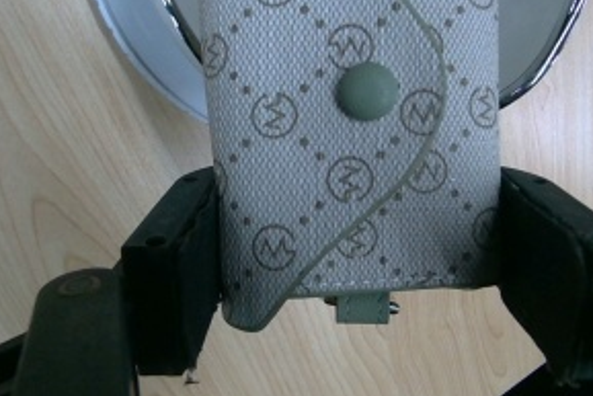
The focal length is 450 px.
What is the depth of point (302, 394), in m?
0.265
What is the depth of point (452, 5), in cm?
7.6
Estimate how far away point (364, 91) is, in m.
0.073
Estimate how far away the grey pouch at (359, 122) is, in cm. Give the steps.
Actual size ≈ 5.0 cm
Opposite edges: (212, 126), (495, 120)
Apparent size = √((495 − 212)² + (126 − 120)²) = 283 px
Depth = focal length × actual size ÷ apparent size = 450 × 5.0 ÷ 283 = 8.0 cm
